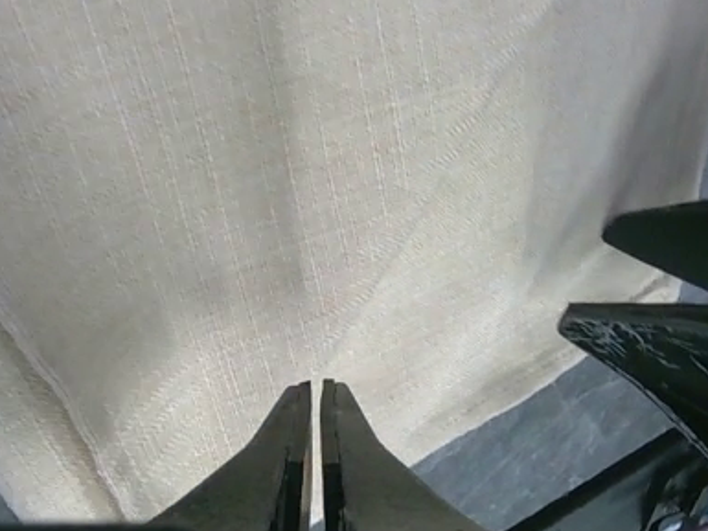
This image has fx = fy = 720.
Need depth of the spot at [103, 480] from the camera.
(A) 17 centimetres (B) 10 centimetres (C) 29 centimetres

A

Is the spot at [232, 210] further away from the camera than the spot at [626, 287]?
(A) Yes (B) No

B

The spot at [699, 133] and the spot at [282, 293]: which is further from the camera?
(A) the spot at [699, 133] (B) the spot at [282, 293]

A

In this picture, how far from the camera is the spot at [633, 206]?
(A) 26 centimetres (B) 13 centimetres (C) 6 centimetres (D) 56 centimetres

A

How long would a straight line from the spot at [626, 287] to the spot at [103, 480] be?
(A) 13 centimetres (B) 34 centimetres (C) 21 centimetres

C

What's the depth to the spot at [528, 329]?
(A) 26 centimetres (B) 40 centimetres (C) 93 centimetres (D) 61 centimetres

A

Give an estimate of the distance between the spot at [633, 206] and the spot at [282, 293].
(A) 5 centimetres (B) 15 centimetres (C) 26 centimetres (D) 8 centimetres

B

